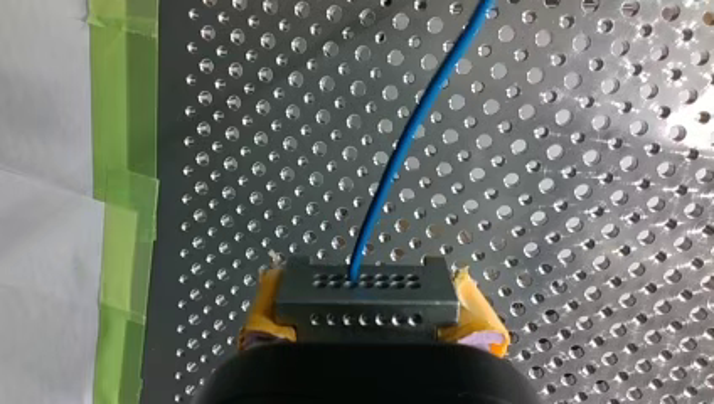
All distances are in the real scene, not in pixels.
How far is point column 379, row 110 from point column 408, row 42? No need to be exact.
4 centimetres
Could you check if point column 442, row 167 is closer to the camera than 54 centimetres? Yes or no?
yes
How far away from the viewer does point column 544, row 160 sit? No need to be exact.
30 centimetres
I need to know if point column 408, row 42 is closer than 10 centimetres to the camera. Yes or no?
no
What's the range from the camera to point column 266, row 61? No need to be exact.
32 centimetres
I need to know if point column 669, row 155 is closer than 20 centimetres to the camera. Yes or no?
no
